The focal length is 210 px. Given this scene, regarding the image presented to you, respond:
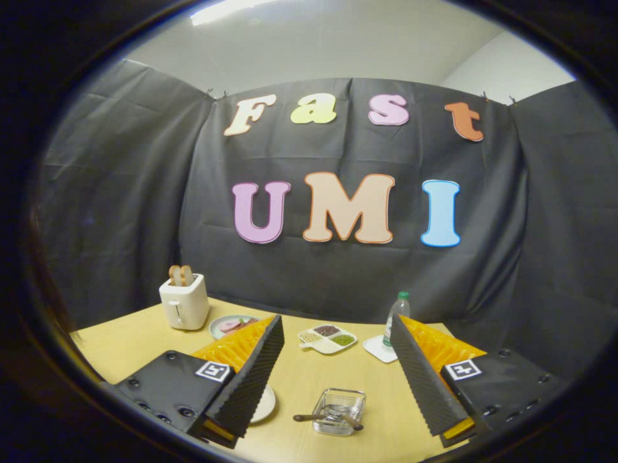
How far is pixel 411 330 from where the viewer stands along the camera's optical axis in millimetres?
102

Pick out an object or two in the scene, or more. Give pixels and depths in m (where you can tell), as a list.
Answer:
- bottle (396, 317)
- plate (264, 405)
- small dish (232, 325): 0.642 m
- divided tray (327, 338): 0.597 m
- pale wooden table (137, 341)
- toaster (184, 302): 0.545 m

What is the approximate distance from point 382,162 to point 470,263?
0.548 m

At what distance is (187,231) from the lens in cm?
98.0

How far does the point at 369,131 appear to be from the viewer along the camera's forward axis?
0.699 metres

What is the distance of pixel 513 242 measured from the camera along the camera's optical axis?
54.3 centimetres

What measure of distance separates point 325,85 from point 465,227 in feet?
3.007

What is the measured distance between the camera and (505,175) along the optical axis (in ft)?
1.759

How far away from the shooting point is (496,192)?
56.3cm

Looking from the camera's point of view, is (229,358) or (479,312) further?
(479,312)

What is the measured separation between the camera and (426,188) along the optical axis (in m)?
0.659

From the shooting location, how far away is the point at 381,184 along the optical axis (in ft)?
2.287

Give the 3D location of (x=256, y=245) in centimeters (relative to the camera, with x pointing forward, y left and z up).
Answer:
(85.6, 21.9, -6.7)

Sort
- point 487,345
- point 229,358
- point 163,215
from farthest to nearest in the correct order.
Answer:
1. point 163,215
2. point 487,345
3. point 229,358

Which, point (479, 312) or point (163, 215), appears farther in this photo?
point (163, 215)

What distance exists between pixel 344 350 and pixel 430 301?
388 mm

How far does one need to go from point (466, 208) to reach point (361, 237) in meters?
0.424

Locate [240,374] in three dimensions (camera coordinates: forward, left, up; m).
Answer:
(0.066, 0.032, -0.068)
